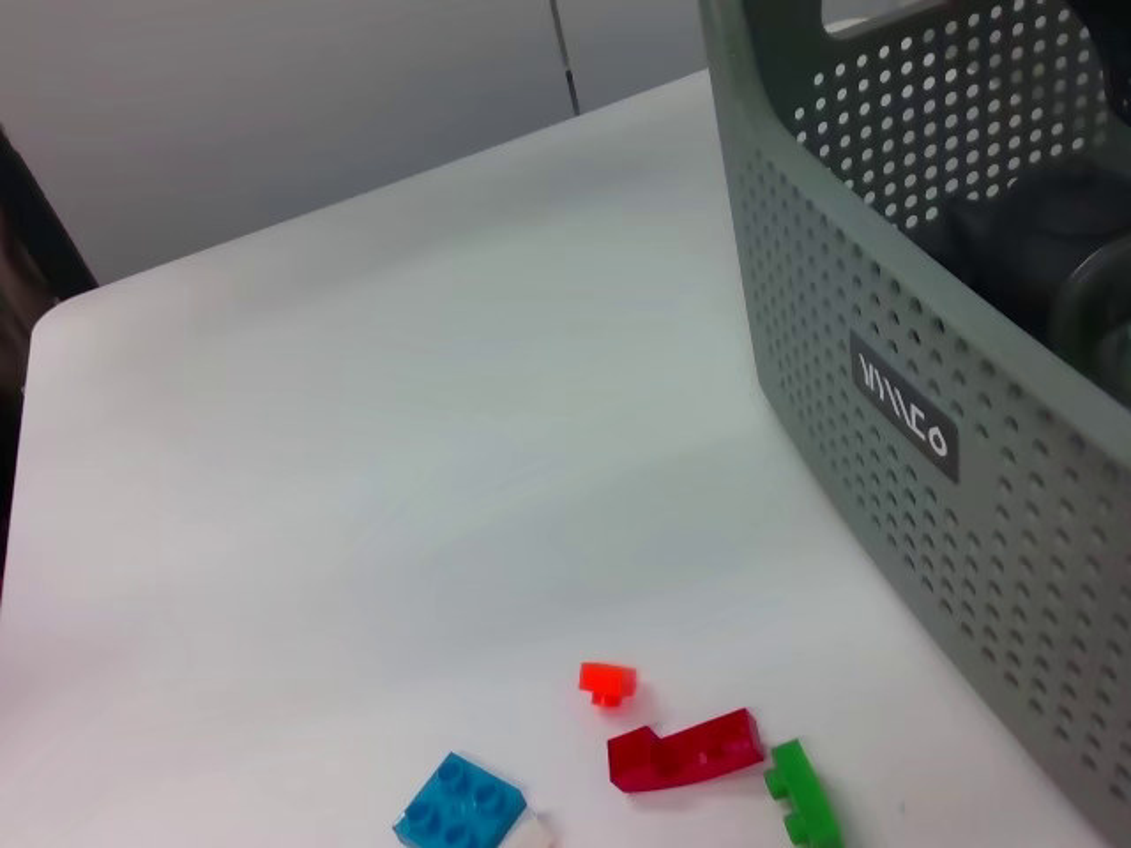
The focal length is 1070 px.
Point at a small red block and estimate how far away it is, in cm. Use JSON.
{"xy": [720, 746], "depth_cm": 34.6}
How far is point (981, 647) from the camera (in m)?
0.32
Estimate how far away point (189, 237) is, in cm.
81.0
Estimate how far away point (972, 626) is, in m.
0.32
